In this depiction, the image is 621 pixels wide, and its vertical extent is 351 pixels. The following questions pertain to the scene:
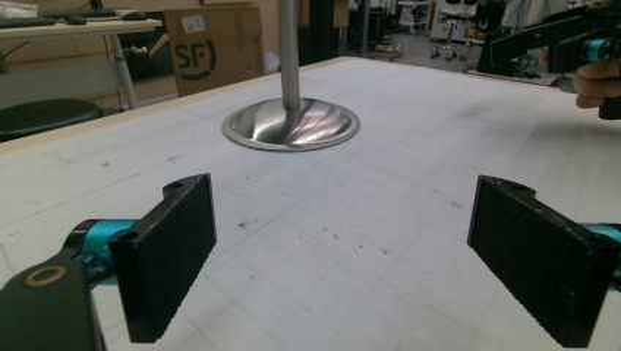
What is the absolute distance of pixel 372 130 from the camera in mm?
335

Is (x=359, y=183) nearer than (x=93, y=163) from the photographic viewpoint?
Yes

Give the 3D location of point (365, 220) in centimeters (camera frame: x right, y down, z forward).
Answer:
(3.6, 2.9, 21.0)

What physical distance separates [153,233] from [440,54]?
158.04 inches

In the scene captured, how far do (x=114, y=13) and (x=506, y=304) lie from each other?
1916 mm

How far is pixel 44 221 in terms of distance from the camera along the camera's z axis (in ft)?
0.68

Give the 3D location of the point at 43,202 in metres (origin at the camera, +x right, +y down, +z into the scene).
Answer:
(-0.192, 0.019, 0.227)

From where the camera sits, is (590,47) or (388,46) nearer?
(590,47)

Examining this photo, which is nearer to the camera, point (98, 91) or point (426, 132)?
point (426, 132)

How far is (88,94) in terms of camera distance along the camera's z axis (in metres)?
1.82

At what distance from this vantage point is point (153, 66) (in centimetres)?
211.9

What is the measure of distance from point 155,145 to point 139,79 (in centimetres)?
213.5

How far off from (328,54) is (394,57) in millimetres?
2343

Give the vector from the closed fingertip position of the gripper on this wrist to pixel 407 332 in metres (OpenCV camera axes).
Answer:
(0.034, 0.063, 0.028)

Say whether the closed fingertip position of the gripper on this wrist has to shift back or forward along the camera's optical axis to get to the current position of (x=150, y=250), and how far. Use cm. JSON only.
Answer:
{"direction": "back", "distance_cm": 4.6}

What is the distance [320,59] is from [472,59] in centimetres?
249.9

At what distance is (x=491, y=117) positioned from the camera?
0.37 m

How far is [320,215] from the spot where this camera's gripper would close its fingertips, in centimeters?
10.2

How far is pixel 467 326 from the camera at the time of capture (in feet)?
0.47

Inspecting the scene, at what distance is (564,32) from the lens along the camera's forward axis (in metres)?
0.30

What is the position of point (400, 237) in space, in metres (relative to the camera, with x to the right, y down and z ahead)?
(0.055, 0.038, 0.195)

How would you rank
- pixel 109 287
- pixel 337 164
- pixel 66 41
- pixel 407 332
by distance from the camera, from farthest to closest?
pixel 66 41 → pixel 337 164 → pixel 109 287 → pixel 407 332

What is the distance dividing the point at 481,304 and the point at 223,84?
1936 millimetres

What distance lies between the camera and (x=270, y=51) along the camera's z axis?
245.6cm

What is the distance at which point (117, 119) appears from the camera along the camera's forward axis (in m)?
0.37

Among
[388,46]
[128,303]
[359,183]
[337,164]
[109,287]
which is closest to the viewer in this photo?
[128,303]

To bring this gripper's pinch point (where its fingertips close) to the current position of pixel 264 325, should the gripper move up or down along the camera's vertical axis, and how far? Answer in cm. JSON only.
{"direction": "down", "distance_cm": 6.1}
